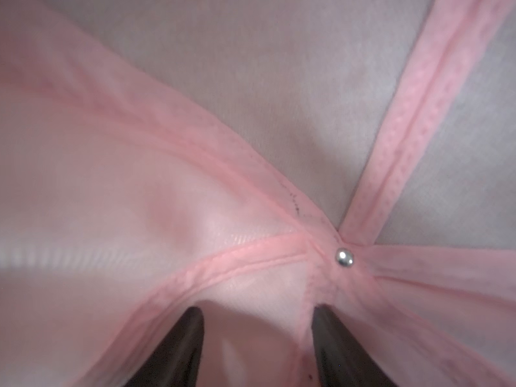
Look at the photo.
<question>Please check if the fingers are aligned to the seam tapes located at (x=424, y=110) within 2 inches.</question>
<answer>no</answer>
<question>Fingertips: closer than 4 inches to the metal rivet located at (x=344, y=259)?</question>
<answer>yes</answer>
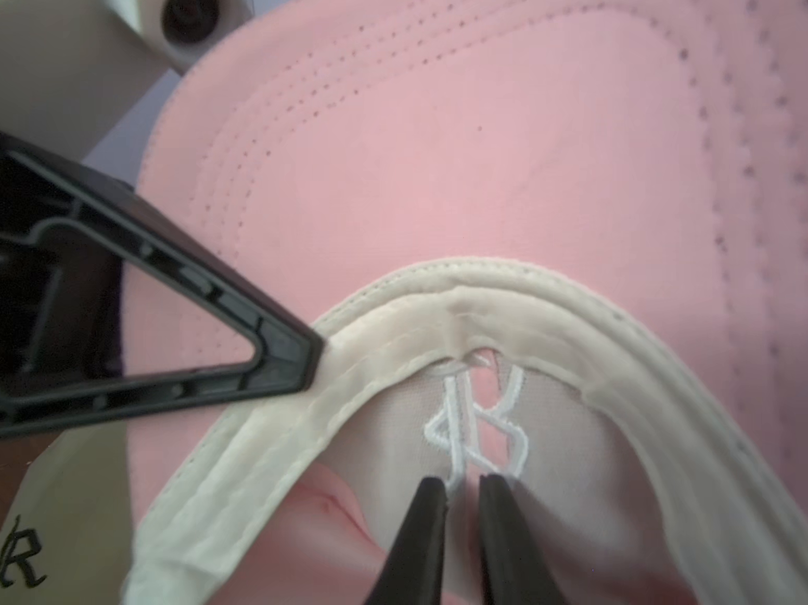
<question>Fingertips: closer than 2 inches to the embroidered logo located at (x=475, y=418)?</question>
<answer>yes</answer>
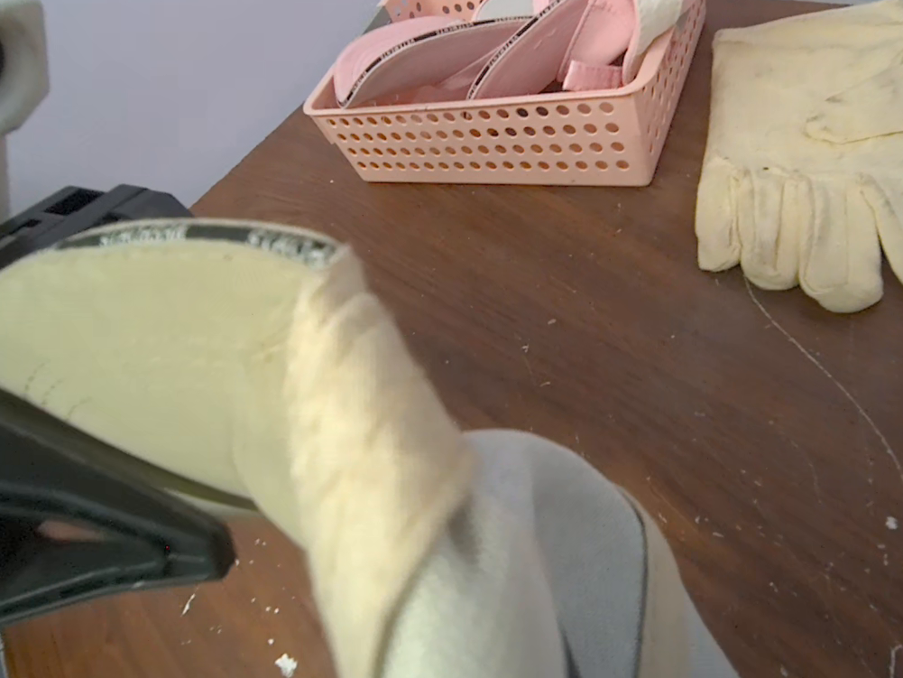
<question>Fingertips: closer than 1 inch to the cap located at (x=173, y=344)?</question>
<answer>no</answer>
